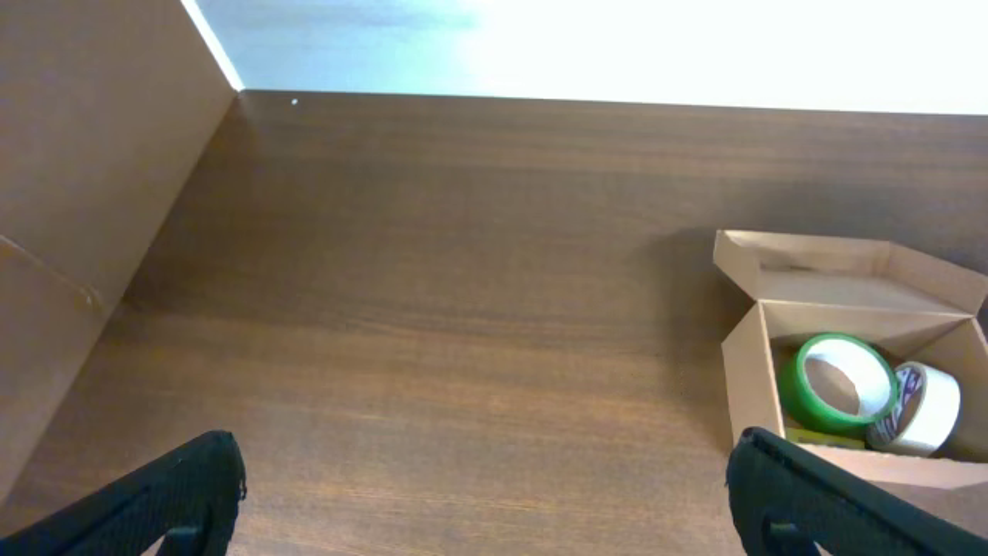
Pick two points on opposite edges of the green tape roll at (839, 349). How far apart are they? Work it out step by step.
Real size ≈ 10.2 cm
Edge pixels: (802, 422), (874, 350)
Size in the image = √((874 - 802)² + (422 - 350)²) = 102 px
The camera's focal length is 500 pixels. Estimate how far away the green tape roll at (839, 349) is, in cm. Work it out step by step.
Distance = focal length · real size / size in the image = 500 · 10.2 / 102 = 50.0 cm
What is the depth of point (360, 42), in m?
0.743
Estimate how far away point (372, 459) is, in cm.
51.3
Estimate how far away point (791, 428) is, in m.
0.497
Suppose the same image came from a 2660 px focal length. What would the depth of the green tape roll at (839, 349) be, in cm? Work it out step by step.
Distance = focal length · real size / size in the image = 2660 · 10.2 / 102 = 266.0 cm
